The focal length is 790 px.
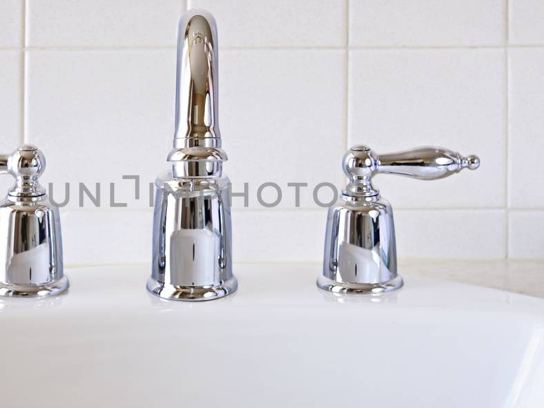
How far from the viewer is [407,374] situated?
618 mm

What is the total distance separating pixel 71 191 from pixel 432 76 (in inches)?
15.4

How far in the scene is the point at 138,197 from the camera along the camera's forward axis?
2.67 ft

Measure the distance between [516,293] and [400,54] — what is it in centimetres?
28

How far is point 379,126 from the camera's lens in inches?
32.8

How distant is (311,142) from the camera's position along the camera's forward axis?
0.83m

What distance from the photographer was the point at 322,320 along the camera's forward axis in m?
0.63

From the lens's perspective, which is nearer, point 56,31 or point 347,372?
point 347,372

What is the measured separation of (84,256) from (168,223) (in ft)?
0.71

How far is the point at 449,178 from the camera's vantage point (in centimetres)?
85

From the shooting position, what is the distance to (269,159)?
825 mm

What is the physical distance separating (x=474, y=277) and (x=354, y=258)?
17 centimetres

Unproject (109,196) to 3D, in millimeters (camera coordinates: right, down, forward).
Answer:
(-168, -8, 809)

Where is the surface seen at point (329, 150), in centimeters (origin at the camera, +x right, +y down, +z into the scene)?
(6, -6, 83)

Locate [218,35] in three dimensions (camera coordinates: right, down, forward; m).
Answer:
(-0.05, -0.16, 0.76)

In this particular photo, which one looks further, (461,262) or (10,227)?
(461,262)

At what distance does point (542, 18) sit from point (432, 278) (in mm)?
303

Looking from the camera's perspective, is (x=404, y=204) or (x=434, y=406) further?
(x=404, y=204)

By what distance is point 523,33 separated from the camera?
0.84m

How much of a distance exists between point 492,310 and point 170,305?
0.25m

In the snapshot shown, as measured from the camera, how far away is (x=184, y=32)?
0.63 m
